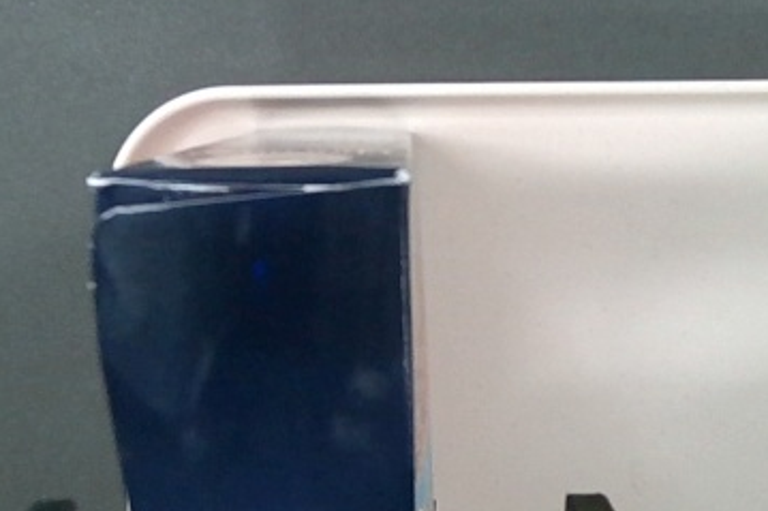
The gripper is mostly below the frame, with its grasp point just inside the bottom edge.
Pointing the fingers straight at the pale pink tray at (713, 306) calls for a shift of 10 cm right and 2 cm up.
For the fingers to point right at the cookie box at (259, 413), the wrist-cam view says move up.
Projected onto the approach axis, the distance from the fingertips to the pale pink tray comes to 7 cm.
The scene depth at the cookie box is 14 cm.
